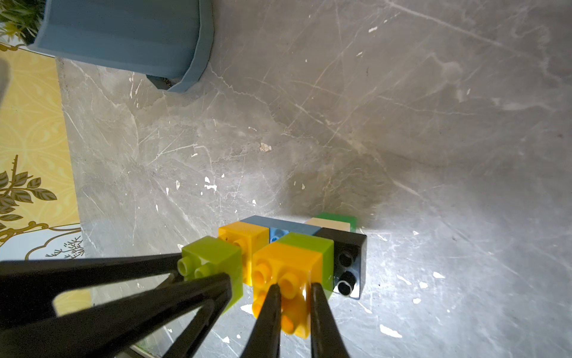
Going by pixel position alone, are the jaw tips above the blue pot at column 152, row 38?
no
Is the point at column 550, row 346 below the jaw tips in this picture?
yes
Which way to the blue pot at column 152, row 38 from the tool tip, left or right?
left
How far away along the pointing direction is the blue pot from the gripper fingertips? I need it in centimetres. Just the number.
16.6
